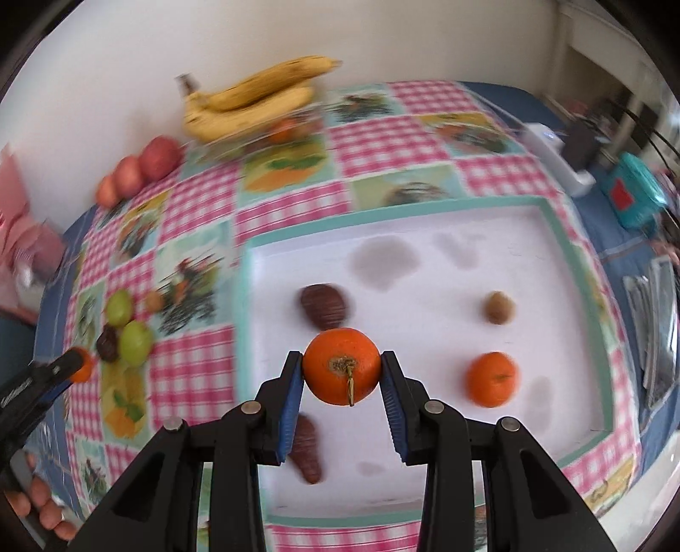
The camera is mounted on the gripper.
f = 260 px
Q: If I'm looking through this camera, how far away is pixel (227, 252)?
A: 0.250 meters.
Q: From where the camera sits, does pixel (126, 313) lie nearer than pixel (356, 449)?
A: No.
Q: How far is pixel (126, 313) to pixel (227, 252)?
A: 0.150 meters.
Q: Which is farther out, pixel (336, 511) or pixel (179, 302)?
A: Pixel (179, 302).
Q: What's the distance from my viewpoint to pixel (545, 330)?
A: 0.168 meters.
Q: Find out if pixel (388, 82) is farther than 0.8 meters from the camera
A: No.
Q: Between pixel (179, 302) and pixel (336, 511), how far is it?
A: 0.247 meters.
